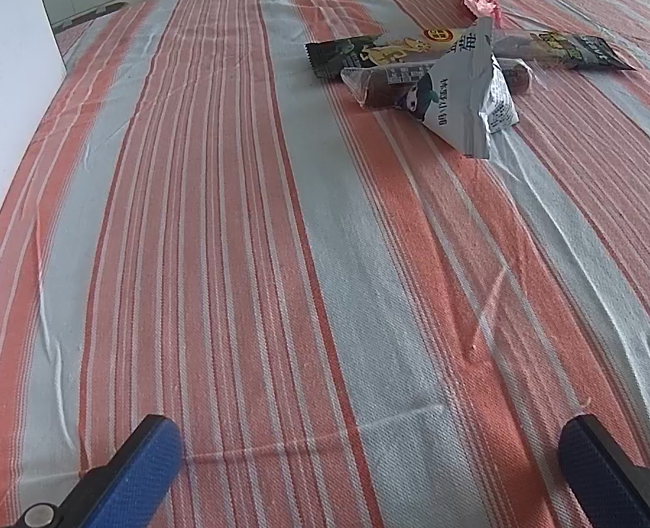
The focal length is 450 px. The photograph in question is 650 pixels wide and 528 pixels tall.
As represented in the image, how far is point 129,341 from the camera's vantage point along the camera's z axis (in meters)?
0.135

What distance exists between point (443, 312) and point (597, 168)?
0.113m

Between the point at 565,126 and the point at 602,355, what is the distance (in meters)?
0.131

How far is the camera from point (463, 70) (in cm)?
16.5

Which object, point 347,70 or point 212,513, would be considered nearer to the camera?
point 212,513

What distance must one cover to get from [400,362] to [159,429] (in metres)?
0.068

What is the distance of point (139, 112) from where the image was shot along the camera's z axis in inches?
9.14

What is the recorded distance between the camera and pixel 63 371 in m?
0.129

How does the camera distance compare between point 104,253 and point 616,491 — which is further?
point 104,253

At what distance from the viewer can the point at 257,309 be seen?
138 mm

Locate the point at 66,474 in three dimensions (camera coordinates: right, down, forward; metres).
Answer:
(-0.079, 0.061, 0.107)

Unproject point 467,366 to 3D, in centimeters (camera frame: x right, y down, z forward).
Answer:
(4.0, 2.9, 12.0)

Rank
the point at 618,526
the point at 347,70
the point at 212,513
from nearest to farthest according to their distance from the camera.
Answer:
the point at 618,526
the point at 212,513
the point at 347,70

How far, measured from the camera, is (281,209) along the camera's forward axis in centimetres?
16.7

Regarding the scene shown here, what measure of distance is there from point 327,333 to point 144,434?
6.0 cm

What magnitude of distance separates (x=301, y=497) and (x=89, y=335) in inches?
3.58

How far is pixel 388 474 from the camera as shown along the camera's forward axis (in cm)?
10.3

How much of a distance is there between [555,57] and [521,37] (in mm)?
25

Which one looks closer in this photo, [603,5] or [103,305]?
[103,305]

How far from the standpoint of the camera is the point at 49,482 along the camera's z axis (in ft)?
0.344

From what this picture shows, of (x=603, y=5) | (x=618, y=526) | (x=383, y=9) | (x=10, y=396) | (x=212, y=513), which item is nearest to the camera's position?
(x=618, y=526)

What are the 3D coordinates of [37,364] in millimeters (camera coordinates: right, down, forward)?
(-104, 33, 132)

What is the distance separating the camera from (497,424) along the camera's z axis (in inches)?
4.23
